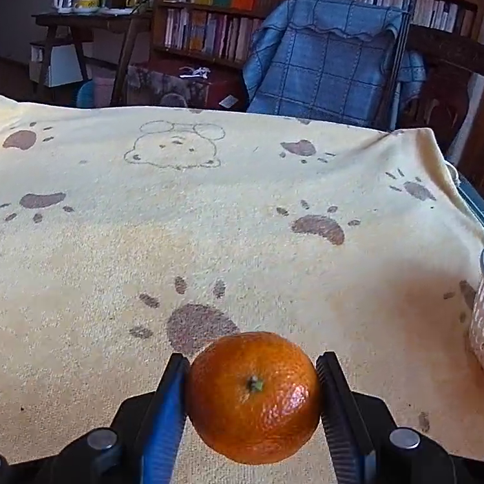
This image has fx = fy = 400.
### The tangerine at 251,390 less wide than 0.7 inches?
Nope.

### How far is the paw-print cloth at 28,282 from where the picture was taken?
9.5 inches.

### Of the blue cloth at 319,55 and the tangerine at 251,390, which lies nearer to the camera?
The tangerine.

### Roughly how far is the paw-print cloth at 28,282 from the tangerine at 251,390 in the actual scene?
8.2 inches.

